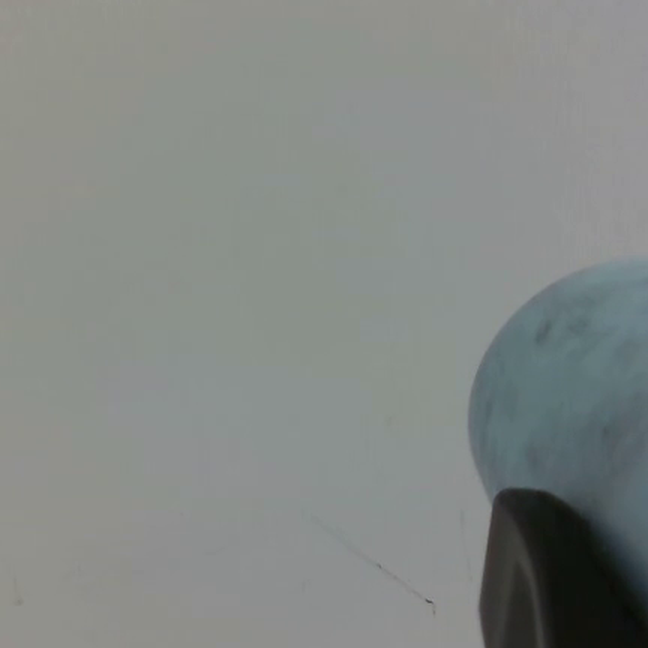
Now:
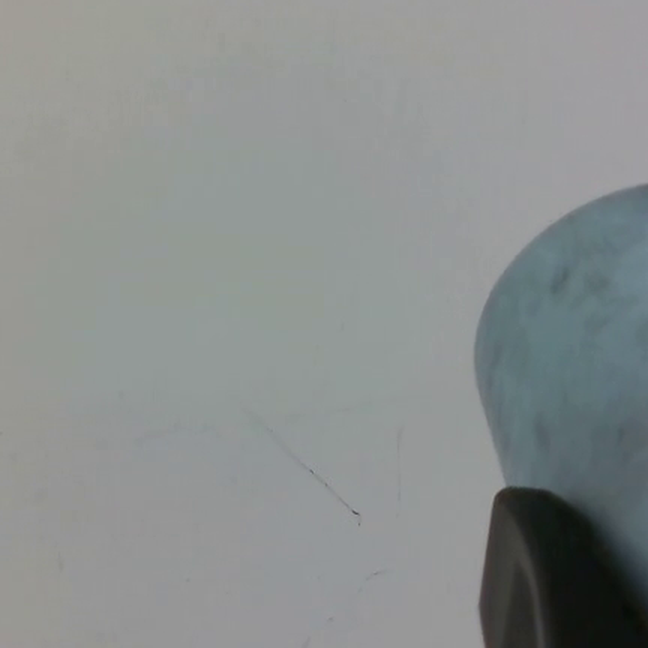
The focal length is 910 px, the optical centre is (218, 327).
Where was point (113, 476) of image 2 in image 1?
[183, 601]
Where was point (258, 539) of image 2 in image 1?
[332, 647]
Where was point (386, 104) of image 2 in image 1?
[396, 219]
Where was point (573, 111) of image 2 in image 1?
[579, 200]
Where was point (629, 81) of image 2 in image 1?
[629, 165]
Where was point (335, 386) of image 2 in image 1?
[386, 488]
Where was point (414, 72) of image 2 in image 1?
[419, 187]
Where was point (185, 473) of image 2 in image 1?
[252, 590]
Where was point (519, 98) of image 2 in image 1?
[524, 196]
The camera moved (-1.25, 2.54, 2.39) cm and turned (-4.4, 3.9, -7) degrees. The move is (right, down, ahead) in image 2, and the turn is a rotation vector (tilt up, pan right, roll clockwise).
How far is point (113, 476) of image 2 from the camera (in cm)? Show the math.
Same point in image 1: (183, 601)
Lens distortion: small
Corrected for the turn = (183, 601) rotated by (4.4, -3.9, 7) degrees = (94, 518)
Disparity in y = 518 - 476 = 42 px
Pixels from centre = 518 - 327 = 191 px
Depth = (focal length · move down - pixels from centre · move ahead) / disparity = (910 · 2.54 - 191 · 2.39) / 42 = (2311.4 - 456.49) / 42 = 1854.91 / 42 = 44.2 cm
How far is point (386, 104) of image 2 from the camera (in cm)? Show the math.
Same point in image 1: (396, 219)
Lens distortion: small
Corrected for the turn = (396, 219) rotated by (4.4, -3.9, 7) degrees = (350, 168)
Disparity in y = 168 - 104 = 64 px
Pixels from centre = 168 - 327 = -159 px
Depth = (focal length · move down - pixels from centre · move ahead) / disparity = (910 · 2.54 - (-159) · 2.39) / 64 = (2311.4 - (-380.01)) / 64 = 2691.41 / 64 = 42.1 cm
